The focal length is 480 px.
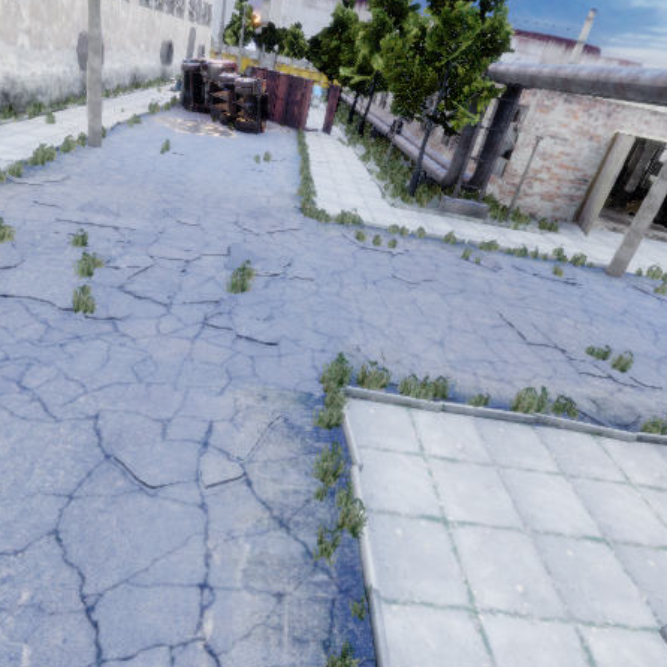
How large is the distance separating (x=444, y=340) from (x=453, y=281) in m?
3.38

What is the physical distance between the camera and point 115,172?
47.6ft

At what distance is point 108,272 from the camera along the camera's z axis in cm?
882

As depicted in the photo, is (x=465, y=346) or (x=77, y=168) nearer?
(x=465, y=346)

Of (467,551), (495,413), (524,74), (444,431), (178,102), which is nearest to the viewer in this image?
(467,551)

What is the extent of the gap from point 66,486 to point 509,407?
21.3ft

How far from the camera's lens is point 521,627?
4.91m

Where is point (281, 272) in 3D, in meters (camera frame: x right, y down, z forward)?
(-1.18, -1.37, 10.49)

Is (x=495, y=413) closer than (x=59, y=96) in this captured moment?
Yes

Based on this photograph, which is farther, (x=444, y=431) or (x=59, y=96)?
(x=59, y=96)

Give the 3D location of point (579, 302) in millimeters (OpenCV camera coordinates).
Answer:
(6413, -859, 13226)

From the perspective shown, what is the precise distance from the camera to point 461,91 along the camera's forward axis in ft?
55.7

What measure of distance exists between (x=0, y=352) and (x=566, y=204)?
22.2 metres

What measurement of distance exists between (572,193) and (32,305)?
2155cm

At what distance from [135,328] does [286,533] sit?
4252 mm

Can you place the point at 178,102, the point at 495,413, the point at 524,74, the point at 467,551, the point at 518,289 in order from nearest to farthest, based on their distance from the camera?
the point at 467,551, the point at 495,413, the point at 518,289, the point at 524,74, the point at 178,102

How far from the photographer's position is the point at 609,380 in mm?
9738

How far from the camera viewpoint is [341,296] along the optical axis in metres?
10.3

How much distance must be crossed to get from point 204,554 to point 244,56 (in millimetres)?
86764

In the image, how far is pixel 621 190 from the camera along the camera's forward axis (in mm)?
27555

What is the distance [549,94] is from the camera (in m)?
19.3

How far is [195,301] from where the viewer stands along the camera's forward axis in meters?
8.65

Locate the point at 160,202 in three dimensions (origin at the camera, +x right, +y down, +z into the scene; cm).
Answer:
(-493, -373, 1299)
